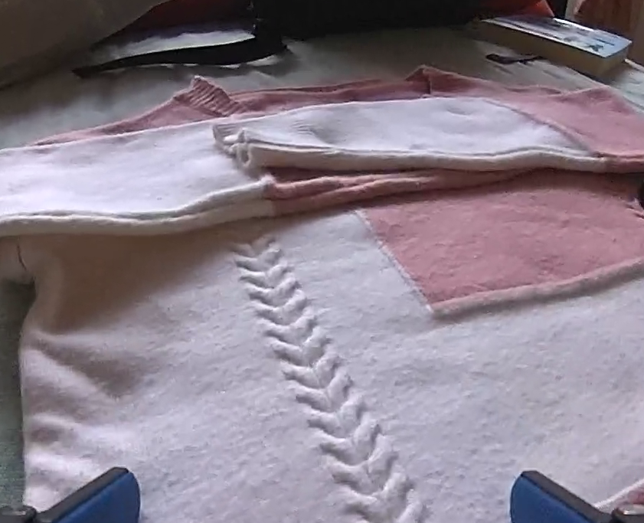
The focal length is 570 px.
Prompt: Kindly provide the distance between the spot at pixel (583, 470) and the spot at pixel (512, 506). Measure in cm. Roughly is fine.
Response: roughly 4 cm

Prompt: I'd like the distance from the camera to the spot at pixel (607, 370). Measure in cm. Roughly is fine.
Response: roughly 19 cm

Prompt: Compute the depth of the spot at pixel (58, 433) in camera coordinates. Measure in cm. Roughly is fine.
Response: roughly 16 cm

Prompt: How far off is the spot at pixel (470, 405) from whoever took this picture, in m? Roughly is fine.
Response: roughly 0.18 m

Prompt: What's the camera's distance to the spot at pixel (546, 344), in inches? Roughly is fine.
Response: roughly 8 in

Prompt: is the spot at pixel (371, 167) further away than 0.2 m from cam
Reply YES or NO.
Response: YES

